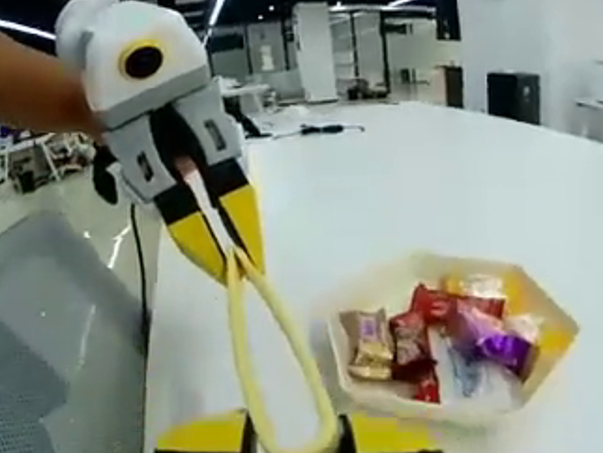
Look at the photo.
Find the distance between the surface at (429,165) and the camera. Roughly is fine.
It's roughly 0.8 metres from the lens.
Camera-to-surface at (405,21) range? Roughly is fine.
The depth is 5.4 metres.
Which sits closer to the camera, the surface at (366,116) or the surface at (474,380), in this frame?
The nearer one is the surface at (474,380).
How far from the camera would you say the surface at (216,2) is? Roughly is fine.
Looks like 5.5 metres.
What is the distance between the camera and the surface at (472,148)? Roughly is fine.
It's about 0.9 metres away.
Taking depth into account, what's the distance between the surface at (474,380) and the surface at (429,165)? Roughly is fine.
roughly 0.6 metres
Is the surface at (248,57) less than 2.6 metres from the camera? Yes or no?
no
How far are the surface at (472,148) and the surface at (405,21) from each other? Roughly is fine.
They're about 5.6 metres apart.
